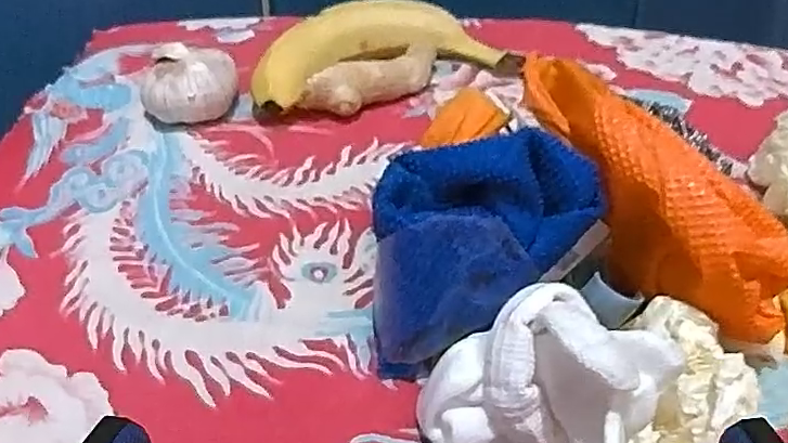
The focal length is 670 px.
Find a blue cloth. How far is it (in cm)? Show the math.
Location: (469, 224)
Edge pixels: (374, 306), (552, 136)
Size in pixels = sqrt((552 - 374)**2 + (306 - 136)**2) = 246 px
True size ~ 7.9 cm
Depth = focal length * true size / size in pixels = 670 * 7.9 / 246 = 21.5 cm
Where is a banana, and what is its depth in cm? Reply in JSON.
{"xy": [374, 24], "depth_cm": 39.0}
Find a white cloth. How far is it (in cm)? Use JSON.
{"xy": [548, 380], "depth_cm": 17.4}
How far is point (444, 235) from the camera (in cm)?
20.5
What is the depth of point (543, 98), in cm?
23.2
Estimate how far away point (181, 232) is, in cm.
27.8
